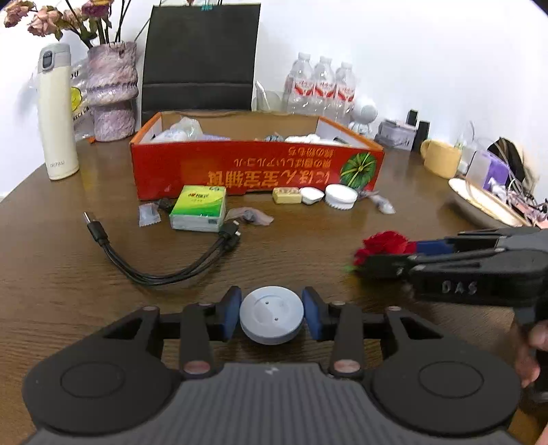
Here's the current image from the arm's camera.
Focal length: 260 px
Looking through the camera, the spot at pixel (368, 193) is about 34.2 centimeters away.
The distance between the camera and the spot at pixel (124, 225) comes out to 23.6 centimeters.
The actual distance between the spot at pixel (313, 131) and the spot at pixel (291, 130) is close to 5.0 centimeters.
The camera is separated from the spot at pixel (97, 133) by 47.5 centimeters.
The spot at pixel (227, 230) has a depth from the camera of 22.6 centimeters.
The spot at pixel (313, 131) has a depth from the camera of 51.0 centimeters.
